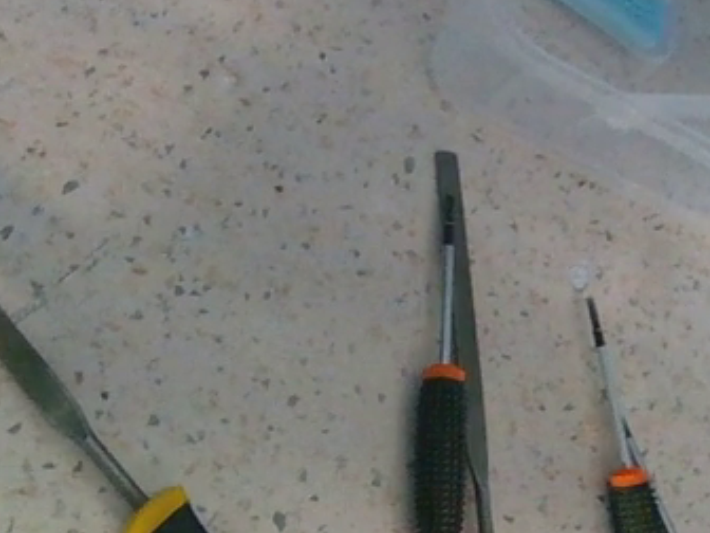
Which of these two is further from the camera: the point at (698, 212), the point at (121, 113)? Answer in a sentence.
The point at (698, 212), it's more distant.

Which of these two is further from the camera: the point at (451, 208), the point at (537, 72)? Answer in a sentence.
The point at (451, 208), it's more distant.

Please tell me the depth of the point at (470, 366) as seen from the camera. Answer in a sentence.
It's about 22.7 cm away.

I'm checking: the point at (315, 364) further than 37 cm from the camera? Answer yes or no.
No

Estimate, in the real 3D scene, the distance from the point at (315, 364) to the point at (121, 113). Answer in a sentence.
It's about 8.3 cm.

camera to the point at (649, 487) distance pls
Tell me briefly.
Estimated at 22.9 cm.

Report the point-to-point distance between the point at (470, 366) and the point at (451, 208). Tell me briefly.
roughly 4.6 cm

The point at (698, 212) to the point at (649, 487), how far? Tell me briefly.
Straight line: 10.1 cm.

